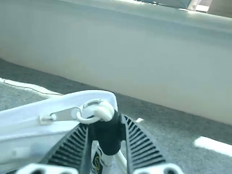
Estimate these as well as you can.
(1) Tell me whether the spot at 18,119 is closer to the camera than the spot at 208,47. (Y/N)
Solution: Y
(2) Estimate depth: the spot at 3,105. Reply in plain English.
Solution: That's 41.0 cm.
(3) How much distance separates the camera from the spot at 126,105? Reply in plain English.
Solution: 49.0 cm from the camera.
